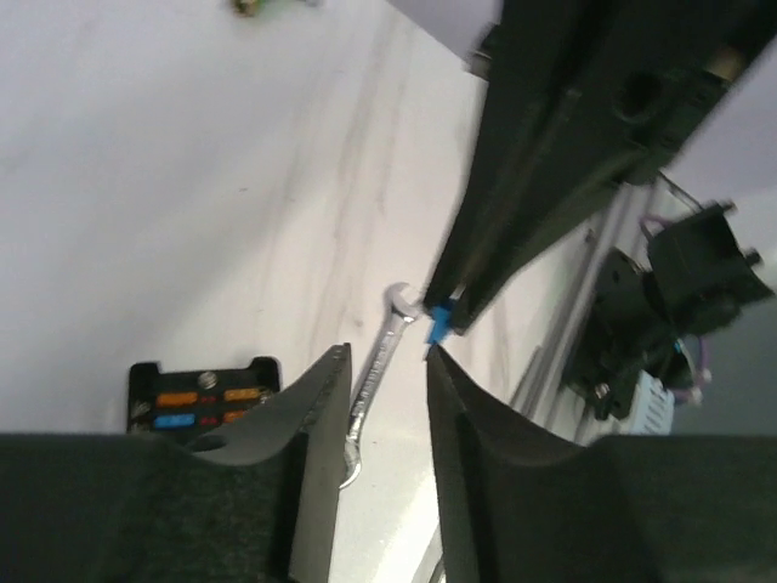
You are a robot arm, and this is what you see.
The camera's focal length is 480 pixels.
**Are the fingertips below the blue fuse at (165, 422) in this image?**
no

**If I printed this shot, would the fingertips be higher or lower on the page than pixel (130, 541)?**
higher

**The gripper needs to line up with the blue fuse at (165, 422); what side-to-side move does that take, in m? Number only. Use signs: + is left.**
+0.115

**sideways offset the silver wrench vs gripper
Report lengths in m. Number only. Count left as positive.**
-0.019

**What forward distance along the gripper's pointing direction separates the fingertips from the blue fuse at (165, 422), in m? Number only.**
0.029

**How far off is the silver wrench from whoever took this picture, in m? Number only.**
0.385

